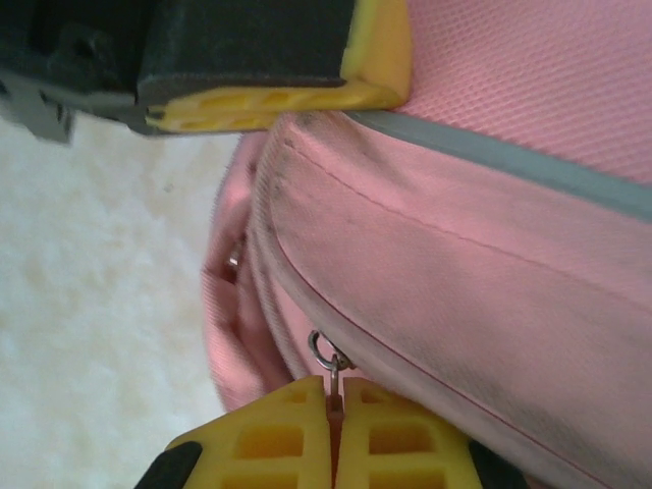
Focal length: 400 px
(1) What depth would a depth sensor at the camera report for the surface at (63, 124)?
1) 9.0 cm
2) 5.4 cm
Solution: 1) 9.0 cm
(2) What depth would a depth sensor at the camera report for the surface at (83, 59)?
1) 6.1 cm
2) 11.9 cm
3) 23.2 cm
4) 3.2 cm
Solution: 1) 6.1 cm
(3) What depth would a depth sensor at the camera report for the surface at (50, 224)?
1) 14.2 cm
2) 25.3 cm
Solution: 2) 25.3 cm
(4) What depth would a depth sensor at the camera report for the surface at (172, 296)?
1) 5.3 cm
2) 2.7 cm
3) 20.5 cm
4) 10.4 cm
Solution: 3) 20.5 cm
(5) What depth would a depth sensor at the camera report for the surface at (7, 293)?
1) 25.3 cm
2) 43.9 cm
3) 14.6 cm
Solution: 1) 25.3 cm
(6) What depth would a depth sensor at the camera report for the surface at (206, 235)?
1) 20.6 cm
2) 7.2 cm
3) 12.1 cm
Solution: 1) 20.6 cm
